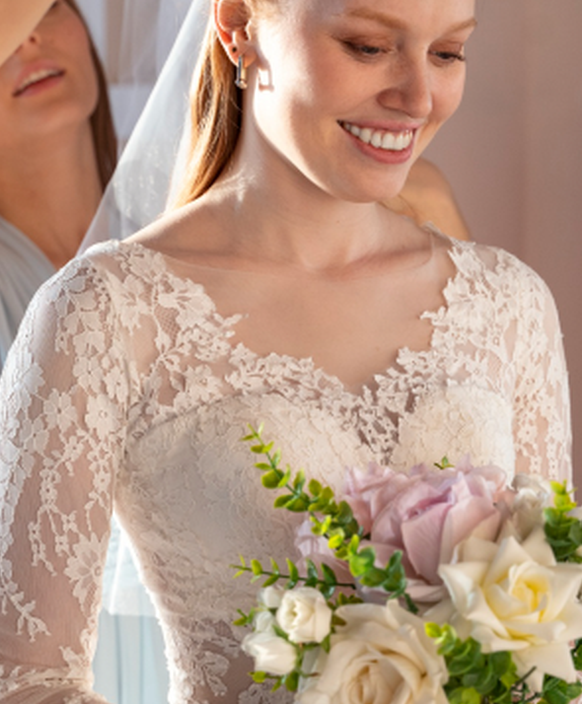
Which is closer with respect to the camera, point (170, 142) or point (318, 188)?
point (318, 188)

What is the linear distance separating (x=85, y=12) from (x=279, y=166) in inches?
49.5

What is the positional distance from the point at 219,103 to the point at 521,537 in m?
0.63

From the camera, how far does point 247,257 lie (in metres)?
1.36

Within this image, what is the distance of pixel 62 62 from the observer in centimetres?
202

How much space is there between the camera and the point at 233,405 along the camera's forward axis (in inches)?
49.8

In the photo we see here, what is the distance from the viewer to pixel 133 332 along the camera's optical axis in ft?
4.17

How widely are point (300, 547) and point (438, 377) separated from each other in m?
0.36

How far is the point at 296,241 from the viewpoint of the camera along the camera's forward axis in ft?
4.51

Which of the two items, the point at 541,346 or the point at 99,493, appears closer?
the point at 99,493

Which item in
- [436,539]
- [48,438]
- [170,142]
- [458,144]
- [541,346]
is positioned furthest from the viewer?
[458,144]

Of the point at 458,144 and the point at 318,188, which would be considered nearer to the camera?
the point at 318,188

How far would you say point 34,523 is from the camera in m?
1.21

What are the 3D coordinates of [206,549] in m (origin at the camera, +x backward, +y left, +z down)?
(-1.27, 0.08, 0.18)

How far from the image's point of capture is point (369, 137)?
1.23m

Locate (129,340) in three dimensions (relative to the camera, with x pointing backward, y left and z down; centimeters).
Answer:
(-127, 15, -1)

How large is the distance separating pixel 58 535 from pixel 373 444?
0.29 metres

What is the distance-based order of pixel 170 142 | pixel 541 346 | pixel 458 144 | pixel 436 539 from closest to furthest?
pixel 436 539 → pixel 541 346 → pixel 170 142 → pixel 458 144

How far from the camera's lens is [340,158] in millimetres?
1247

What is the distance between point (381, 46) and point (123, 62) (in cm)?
82

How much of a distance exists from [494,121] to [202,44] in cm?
105

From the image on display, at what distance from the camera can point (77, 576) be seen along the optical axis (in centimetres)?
122

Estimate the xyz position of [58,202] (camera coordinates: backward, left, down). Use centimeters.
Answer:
(-206, 34, -22)
